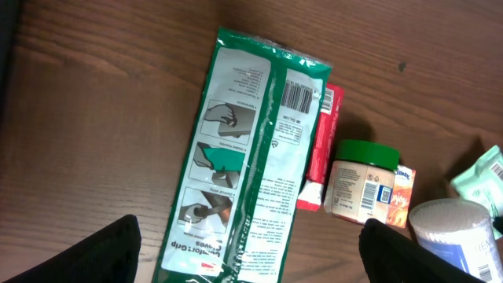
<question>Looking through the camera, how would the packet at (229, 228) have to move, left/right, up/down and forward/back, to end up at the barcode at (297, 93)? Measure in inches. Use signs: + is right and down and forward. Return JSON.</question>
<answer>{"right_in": 2.9, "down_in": -5.7, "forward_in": 1.0}</answer>
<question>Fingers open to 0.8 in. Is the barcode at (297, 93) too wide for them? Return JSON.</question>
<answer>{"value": true}</answer>
